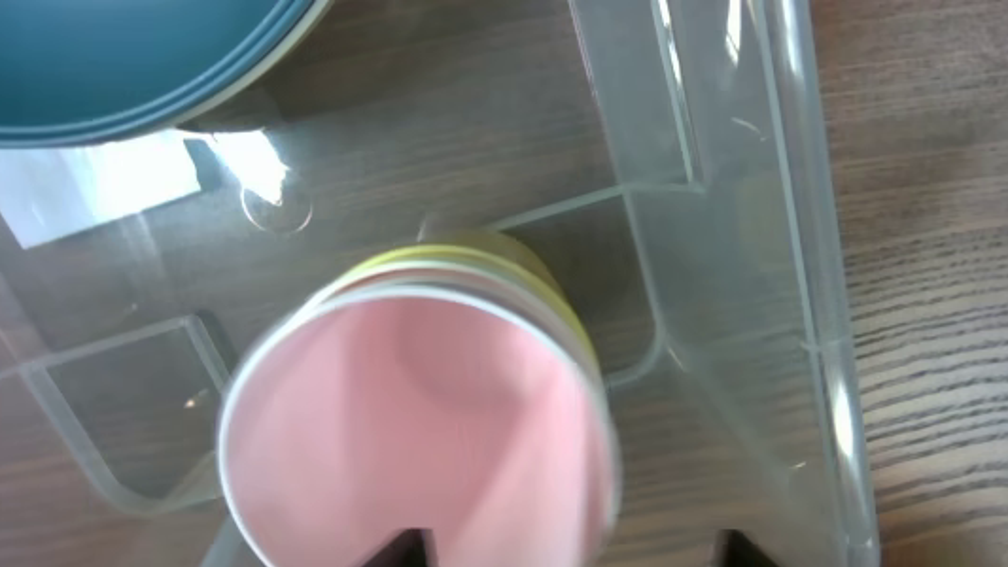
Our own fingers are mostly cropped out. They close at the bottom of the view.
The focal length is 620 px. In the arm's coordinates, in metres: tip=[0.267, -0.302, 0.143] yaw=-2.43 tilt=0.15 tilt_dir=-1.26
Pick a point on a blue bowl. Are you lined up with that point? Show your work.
Blue bowl: at (91, 67)
Going straight down, the gripper lands at: (552, 307)
Offset right in the picture ≈ -0.133 m
Offset up in the picture ≈ 0.082 m
Picture right, in the arm's axes = (cos(yaw), sin(yaw)) = (cos(-2.43), sin(-2.43)) = (-0.757, -0.653)
Picture up, in the arm's axes = (-sin(yaw), cos(yaw)) = (0.653, -0.757)
Move = offset right * picture right + offset up * picture up = -0.133 * (-0.757, -0.653) + 0.082 * (0.653, -0.757) = (0.154, 0.025) m
Goal = tip + move = (0.267, -0.302) + (0.154, 0.025) = (0.421, -0.277) m
Distance to move = sqrt(0.154^2 + 0.025^2) = 0.156 m
Lined up (within 0.02 m)? 0.156 >= 0.02, so no
